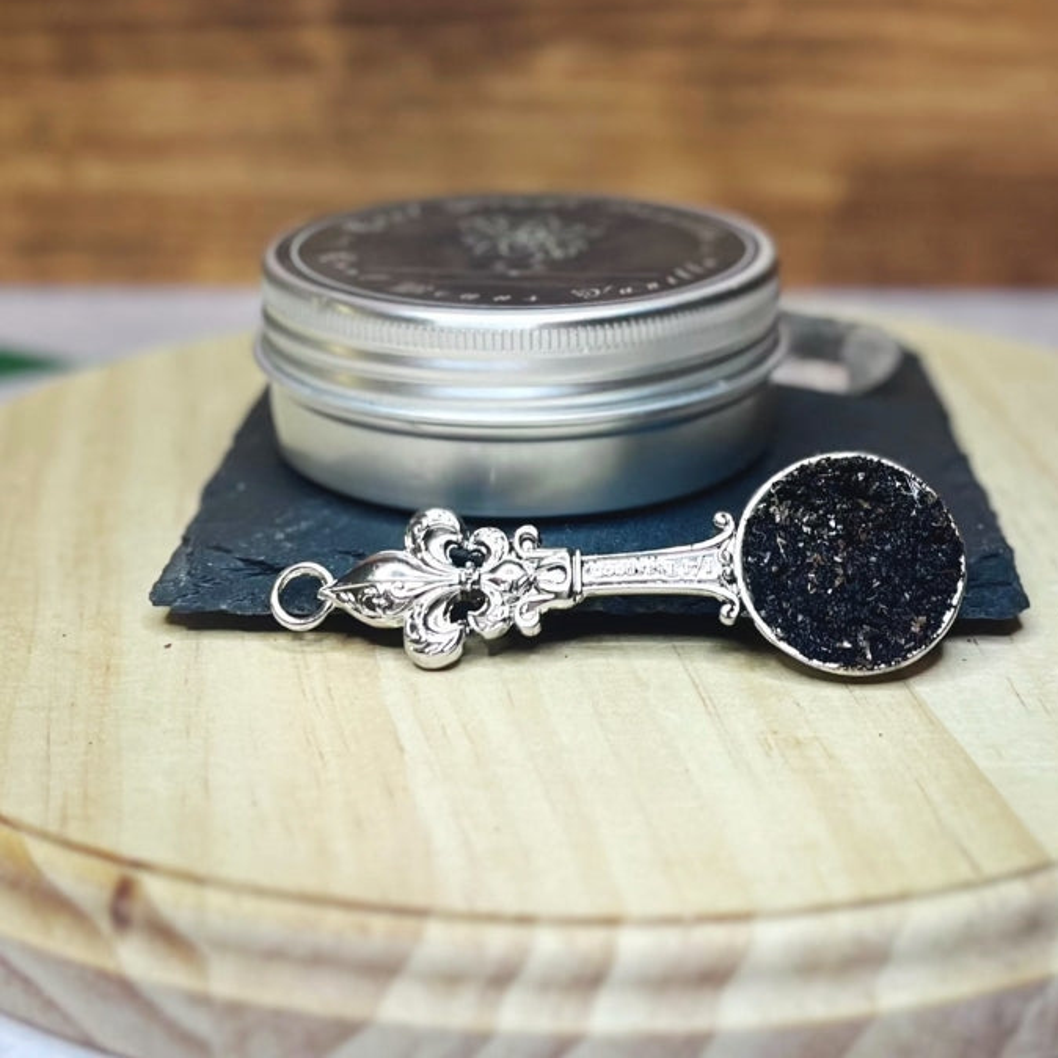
Query: Does the silver tin at 521,350 fall at a range of less than 240 millimeters from the camera? Write 1 for yes and 0 for no.
Result: 0
Query: camera to the printed label on tin at 518,251 distance pls
Result: 341 millimeters.
Query: How distant is the silver tin at 521,350 from the ornate silver spoon at 769,565?
Result: 42 millimeters.
Query: So how far away from us is the ornate silver spoon in this picture?
Result: 297 millimeters.
Query: I want to know how far the dark slate coaster is from the camera.
Result: 321 millimeters.
Query: Is distance camera to pixel 490,558 smaller than 130 millimeters? Write 1 for yes and 0 for no.
Result: 0
Query: How far does the dark slate coaster at 350,531 sit from the printed label on tin at 518,251?
Result: 46 millimeters.
